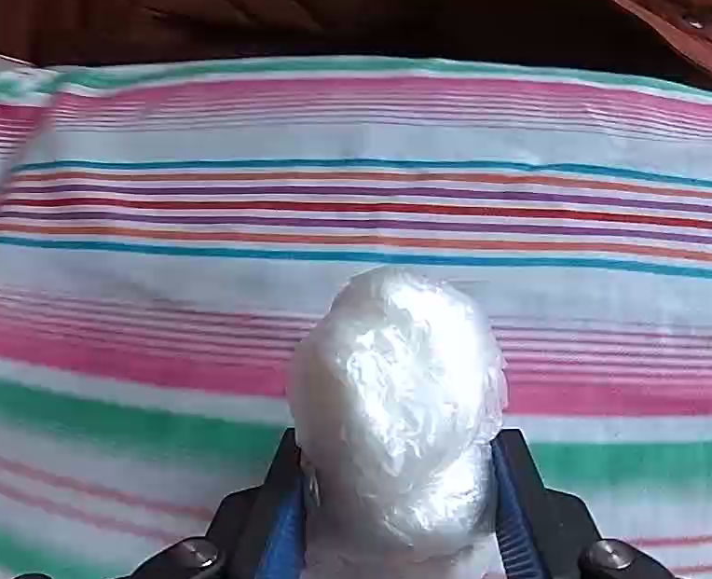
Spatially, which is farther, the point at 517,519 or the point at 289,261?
the point at 289,261

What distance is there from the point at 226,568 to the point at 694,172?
0.540ft

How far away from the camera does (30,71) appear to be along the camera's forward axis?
0.231m

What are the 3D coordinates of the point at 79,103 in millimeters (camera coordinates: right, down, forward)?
(-112, -74, 203)

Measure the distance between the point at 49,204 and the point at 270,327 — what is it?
0.329 feet

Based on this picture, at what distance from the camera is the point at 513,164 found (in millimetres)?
161

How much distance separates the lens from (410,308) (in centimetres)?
10.5

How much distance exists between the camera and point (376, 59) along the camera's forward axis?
19.6 centimetres

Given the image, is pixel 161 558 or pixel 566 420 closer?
pixel 161 558

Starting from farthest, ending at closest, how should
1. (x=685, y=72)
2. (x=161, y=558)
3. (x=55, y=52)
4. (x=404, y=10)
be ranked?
(x=55, y=52) → (x=404, y=10) → (x=685, y=72) → (x=161, y=558)

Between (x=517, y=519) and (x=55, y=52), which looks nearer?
(x=517, y=519)

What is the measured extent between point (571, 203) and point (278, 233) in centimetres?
8.5

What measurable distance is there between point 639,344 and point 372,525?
8.5 cm

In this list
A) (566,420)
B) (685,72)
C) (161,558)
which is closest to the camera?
(161,558)

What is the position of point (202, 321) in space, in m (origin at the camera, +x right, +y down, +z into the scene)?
(-0.043, 0.009, 0.156)

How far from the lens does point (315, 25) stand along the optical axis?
0.246 metres

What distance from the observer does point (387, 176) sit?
16.6 cm

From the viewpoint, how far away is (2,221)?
183 millimetres

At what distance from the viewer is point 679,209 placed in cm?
14.8

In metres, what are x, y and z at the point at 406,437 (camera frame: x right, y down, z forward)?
(0.009, 0.026, 0.098)

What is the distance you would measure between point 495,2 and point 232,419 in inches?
7.22

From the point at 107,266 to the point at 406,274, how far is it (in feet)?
0.343

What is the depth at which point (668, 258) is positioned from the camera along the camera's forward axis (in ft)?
0.470
